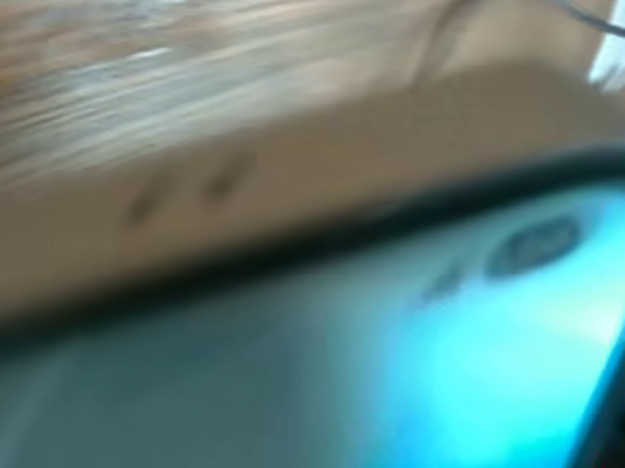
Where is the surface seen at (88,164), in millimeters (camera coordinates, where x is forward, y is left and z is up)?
(142, 45, 14)

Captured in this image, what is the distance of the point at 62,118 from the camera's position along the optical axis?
0.13 m

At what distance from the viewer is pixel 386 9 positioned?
0.21 meters

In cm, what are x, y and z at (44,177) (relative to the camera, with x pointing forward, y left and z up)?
(13.5, 5.1, 1.1)

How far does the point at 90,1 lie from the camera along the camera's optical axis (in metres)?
0.13

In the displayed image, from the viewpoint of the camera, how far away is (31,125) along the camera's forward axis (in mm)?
128

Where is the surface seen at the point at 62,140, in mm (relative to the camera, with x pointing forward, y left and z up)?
(135, 47, 18)

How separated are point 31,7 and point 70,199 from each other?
3.9 centimetres

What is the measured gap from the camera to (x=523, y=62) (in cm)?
33.9

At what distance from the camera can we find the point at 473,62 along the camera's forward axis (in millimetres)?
287

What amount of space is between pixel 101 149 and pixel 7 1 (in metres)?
0.04

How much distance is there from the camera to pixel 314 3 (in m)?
0.18

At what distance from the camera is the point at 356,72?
214 mm

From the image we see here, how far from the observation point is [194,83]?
158 millimetres
